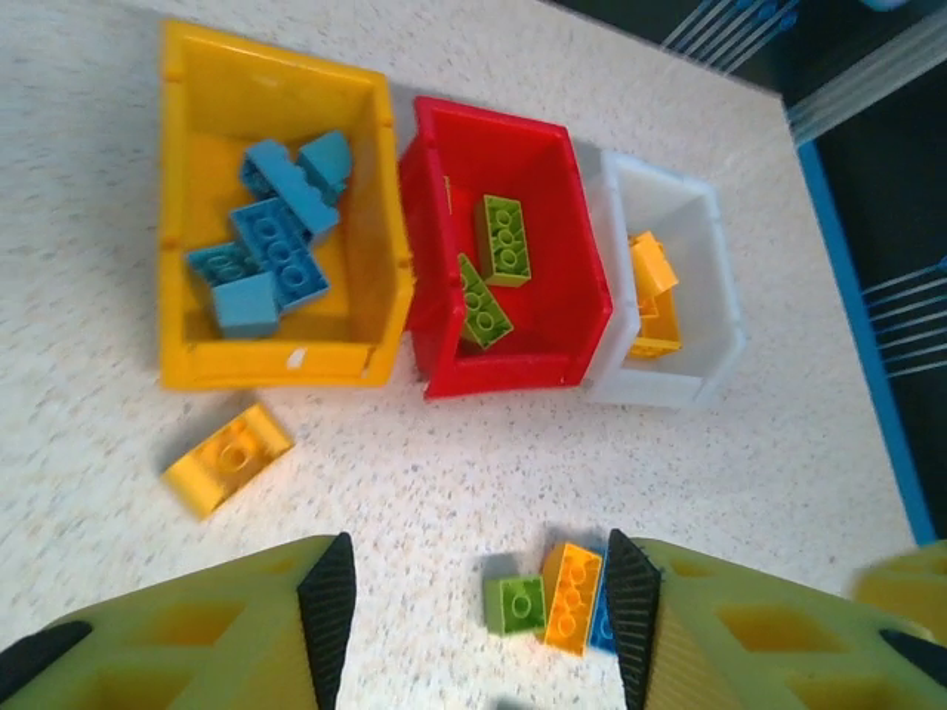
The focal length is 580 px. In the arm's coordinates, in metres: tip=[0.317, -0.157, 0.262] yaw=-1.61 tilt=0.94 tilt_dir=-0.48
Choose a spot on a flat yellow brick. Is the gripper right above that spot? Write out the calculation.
Flat yellow brick: at (227, 456)
Going straight down, the gripper lands at: (238, 561)
Offset right in the image ~ -0.016 m
Offset up in the image ~ 0.050 m
Image right, in the arm's axes = (cos(yaw), sin(yaw)) = (cos(-1.61), sin(-1.61)) = (-0.039, -0.999)
Image up, in the arm's axes = (-sin(yaw), cos(yaw)) = (0.999, -0.039)
Move = offset right * image right + offset up * image up = -0.016 * (-0.039, -0.999) + 0.050 * (0.999, -0.039) = (0.051, 0.014) m
Target = tip + move = (0.317, -0.157) + (0.051, 0.014) = (0.368, -0.143) m
Distance to move = sqrt(0.051**2 + 0.014**2) = 0.053 m
Lined up (within 0.02 m)? 0.053 >= 0.02, so no
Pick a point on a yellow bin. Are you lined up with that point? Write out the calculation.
Yellow bin: at (281, 363)
Going straight down, the gripper lands at: (238, 561)
Offset right in the image ~ 0.002 m
Offset up in the image ~ 0.099 m
Image right, in the arm's axes = (cos(yaw), sin(yaw)) = (cos(-1.61), sin(-1.61)) = (-0.039, -0.999)
Image up, in the arm's axes = (-sin(yaw), cos(yaw)) = (0.999, -0.039)
Move = offset right * image right + offset up * image up = 0.002 * (-0.039, -0.999) + 0.099 * (0.999, -0.039) = (0.099, -0.006) m
Target = tip + move = (0.317, -0.157) + (0.099, -0.006) = (0.416, -0.163) m
Distance to move = sqrt(0.099**2 + (-0.006)**2) = 0.099 m
Lined up (within 0.02 m)? 0.099 >= 0.02, so no
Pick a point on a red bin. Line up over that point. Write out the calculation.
Red bin: at (511, 370)
Going straight down, the gripper lands at: (238, 561)
Offset right in the image ~ 0.143 m
Offset up in the image ~ 0.118 m
Image right, in the arm's axes = (cos(yaw), sin(yaw)) = (cos(-1.61), sin(-1.61)) = (-0.039, -0.999)
Image up, in the arm's axes = (-sin(yaw), cos(yaw)) = (0.999, -0.039)
Move = offset right * image right + offset up * image up = 0.143 * (-0.039, -0.999) + 0.118 * (0.999, -0.039) = (0.112, -0.147) m
Target = tip + move = (0.317, -0.157) + (0.112, -0.147) = (0.429, -0.304) m
Distance to move = sqrt(0.112**2 + (-0.147)**2) = 0.185 m
Lined up before moving (within 0.02 m)? 0.185 >= 0.02, so no
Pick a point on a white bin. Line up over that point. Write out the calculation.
White bin: at (651, 388)
Going straight down, the gripper lands at: (238, 561)
Offset right in the image ~ 0.268 m
Offset up in the image ~ 0.125 m
Image right, in the arm's axes = (cos(yaw), sin(yaw)) = (cos(-1.61), sin(-1.61)) = (-0.039, -0.999)
Image up, in the arm's axes = (-sin(yaw), cos(yaw)) = (0.999, -0.039)
Move = offset right * image right + offset up * image up = 0.268 * (-0.039, -0.999) + 0.125 * (0.999, -0.039) = (0.114, -0.273) m
Target = tip + move = (0.317, -0.157) + (0.114, -0.273) = (0.431, -0.430) m
Distance to move = sqrt(0.114**2 + (-0.273)**2) = 0.296 m
Lined up before moving (within 0.02 m)? 0.296 >= 0.02, so no
